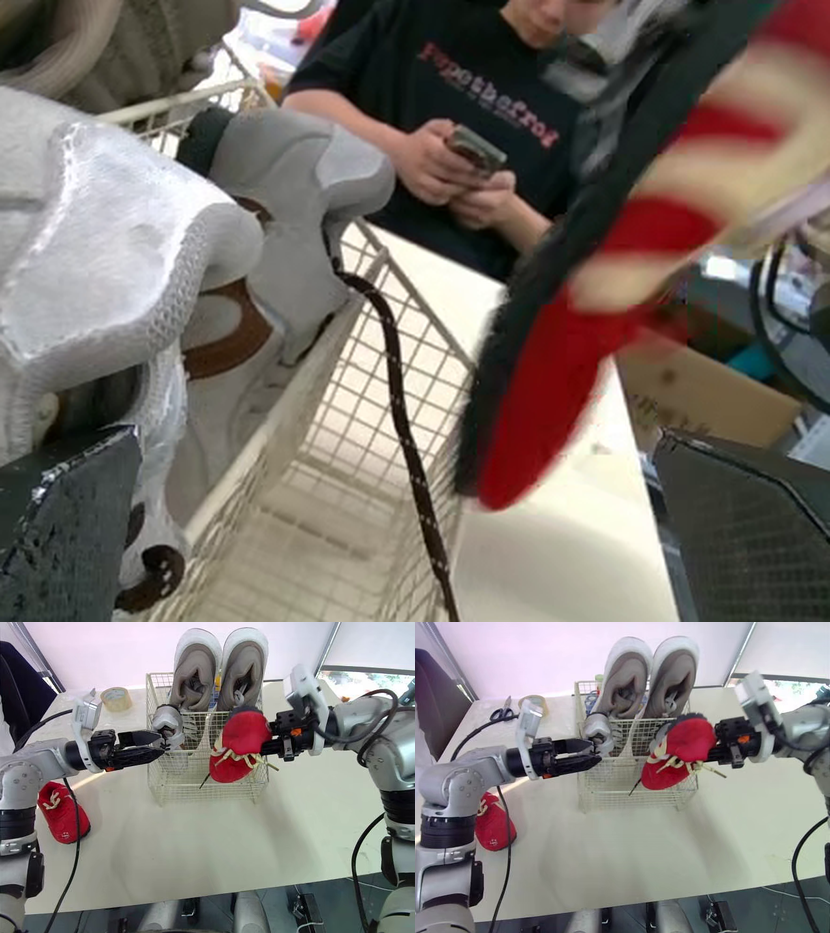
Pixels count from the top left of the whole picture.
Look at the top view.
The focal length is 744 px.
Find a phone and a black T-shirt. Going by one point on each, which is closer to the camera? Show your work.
Phone: pixel (472, 149), depth ≈ 97.3 cm
Black T-shirt: pixel (478, 94), depth ≈ 114.4 cm
Comparison: 97.3 < 114.4
Answer: phone
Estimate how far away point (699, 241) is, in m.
0.173
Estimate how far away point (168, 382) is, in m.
0.129
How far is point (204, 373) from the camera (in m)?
0.239
